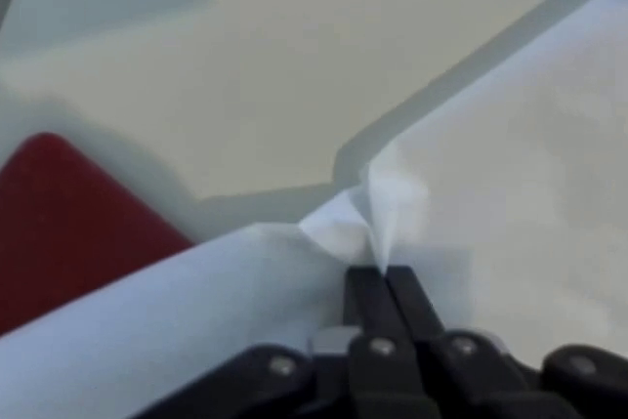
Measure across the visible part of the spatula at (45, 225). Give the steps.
Physical size ≈ 3.7 cm
Opposite edges: (12, 155), (80, 297)
Apparent size = √((80 - 12)² + (297 - 155)²) = 157 px
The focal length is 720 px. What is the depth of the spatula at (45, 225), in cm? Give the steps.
Depth = focal length · physical size / apparent size = 720 · 3.7 / 157 = 17.0 cm
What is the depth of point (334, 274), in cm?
17.0
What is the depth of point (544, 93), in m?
0.169
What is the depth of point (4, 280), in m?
0.171
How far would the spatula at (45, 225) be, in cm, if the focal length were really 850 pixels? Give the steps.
Depth = focal length · physical size / apparent size = 850 · 3.7 / 157 = 20.0 cm
